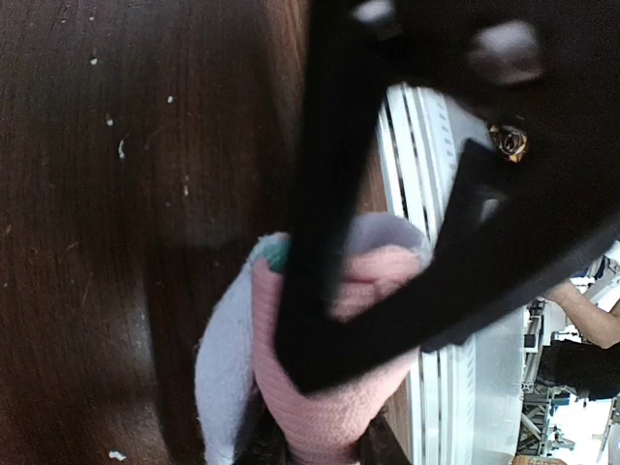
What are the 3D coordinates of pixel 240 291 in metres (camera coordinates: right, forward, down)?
(-0.018, 0.074, 0.011)

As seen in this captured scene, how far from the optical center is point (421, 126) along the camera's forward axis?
0.731 ft

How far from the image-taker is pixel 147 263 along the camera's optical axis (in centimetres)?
8.2

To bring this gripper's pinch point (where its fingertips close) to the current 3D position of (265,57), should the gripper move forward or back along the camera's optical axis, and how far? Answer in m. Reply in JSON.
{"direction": "forward", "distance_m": 0.026}

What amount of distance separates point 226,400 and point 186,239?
4.7cm

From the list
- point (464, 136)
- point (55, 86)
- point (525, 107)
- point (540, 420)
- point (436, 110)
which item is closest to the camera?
point (525, 107)

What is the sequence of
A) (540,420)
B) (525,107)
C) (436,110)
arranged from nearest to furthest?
(525,107), (436,110), (540,420)

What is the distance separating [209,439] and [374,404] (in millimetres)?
45

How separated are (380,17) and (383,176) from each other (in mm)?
136

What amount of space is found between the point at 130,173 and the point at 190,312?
0.044m

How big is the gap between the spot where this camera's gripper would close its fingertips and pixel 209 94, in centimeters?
11.0

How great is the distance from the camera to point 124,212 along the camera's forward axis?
7.7 centimetres

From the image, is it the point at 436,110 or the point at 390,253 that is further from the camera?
the point at 436,110

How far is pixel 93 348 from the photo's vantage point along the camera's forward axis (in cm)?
6.7

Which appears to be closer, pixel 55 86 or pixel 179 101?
pixel 55 86

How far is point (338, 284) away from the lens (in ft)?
0.185

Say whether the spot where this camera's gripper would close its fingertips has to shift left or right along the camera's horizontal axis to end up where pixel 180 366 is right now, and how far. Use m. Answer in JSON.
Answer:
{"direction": "left", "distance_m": 0.042}

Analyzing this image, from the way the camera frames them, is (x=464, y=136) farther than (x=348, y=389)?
Yes

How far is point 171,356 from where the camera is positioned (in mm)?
84

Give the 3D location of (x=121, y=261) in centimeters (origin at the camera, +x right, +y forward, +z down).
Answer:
(-5.2, 7.6, 0.5)

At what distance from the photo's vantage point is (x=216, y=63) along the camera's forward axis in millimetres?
101

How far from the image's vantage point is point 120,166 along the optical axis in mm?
77

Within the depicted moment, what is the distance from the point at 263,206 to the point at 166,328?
5.3 cm

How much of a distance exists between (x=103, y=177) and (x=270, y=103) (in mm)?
71

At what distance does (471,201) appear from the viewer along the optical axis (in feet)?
0.347

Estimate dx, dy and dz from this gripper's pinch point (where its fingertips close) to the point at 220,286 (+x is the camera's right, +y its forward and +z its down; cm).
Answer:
(-3.2, 0.5, -3.9)

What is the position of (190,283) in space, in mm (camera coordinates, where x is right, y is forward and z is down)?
(-38, 91, 12)
